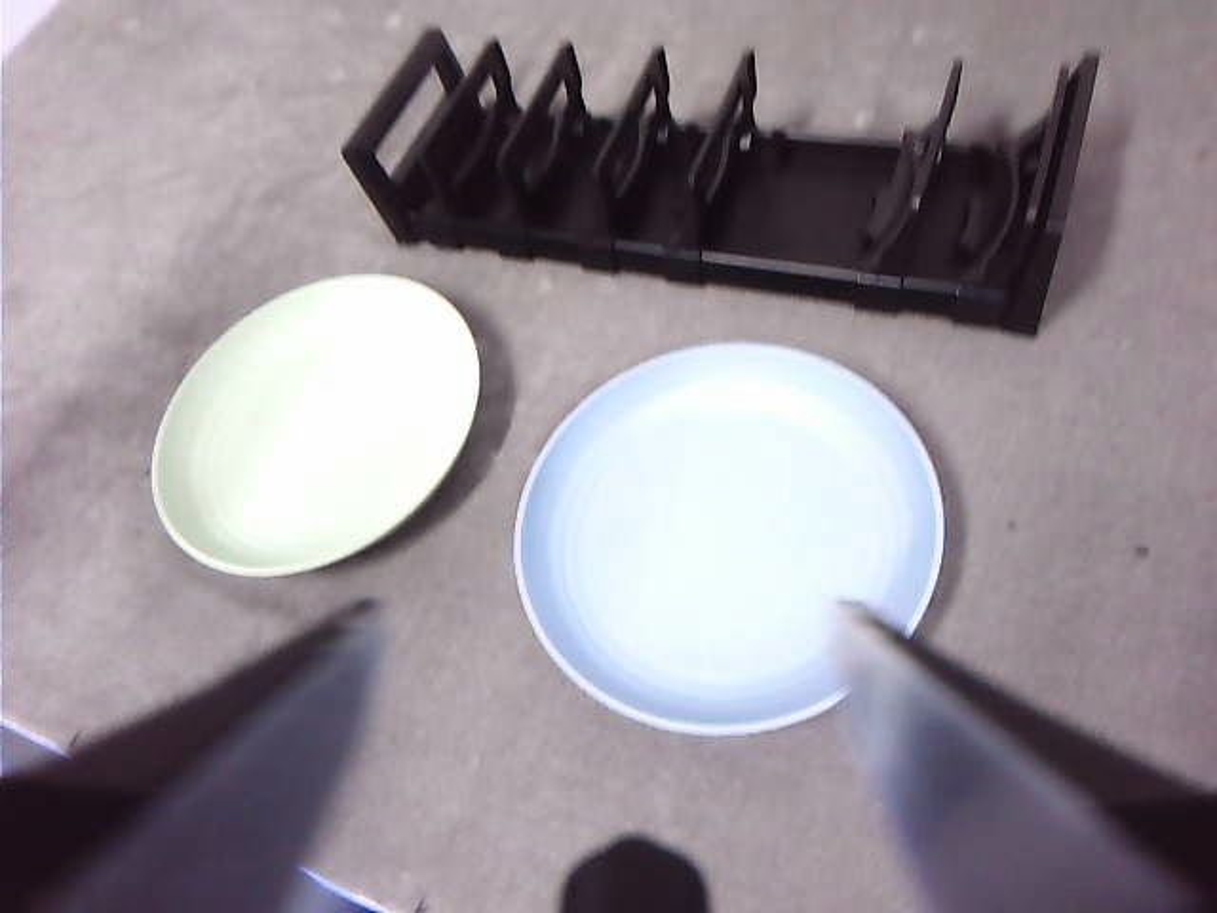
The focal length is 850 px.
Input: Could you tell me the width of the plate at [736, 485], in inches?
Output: 8
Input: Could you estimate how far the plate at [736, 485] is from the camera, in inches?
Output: 17
